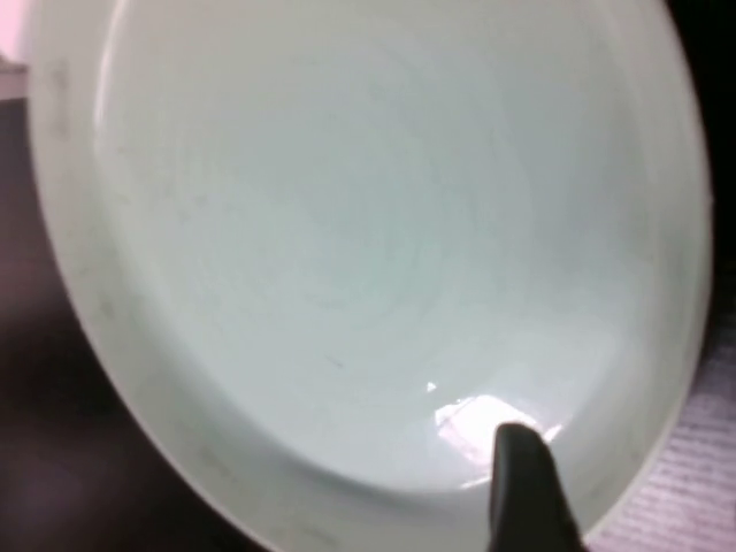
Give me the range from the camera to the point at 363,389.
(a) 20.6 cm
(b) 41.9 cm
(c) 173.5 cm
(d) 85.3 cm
a
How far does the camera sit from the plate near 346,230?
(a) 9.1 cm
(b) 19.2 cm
b
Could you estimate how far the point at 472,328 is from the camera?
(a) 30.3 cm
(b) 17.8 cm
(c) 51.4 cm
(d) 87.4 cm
b
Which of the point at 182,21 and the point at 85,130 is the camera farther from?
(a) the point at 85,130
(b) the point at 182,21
a
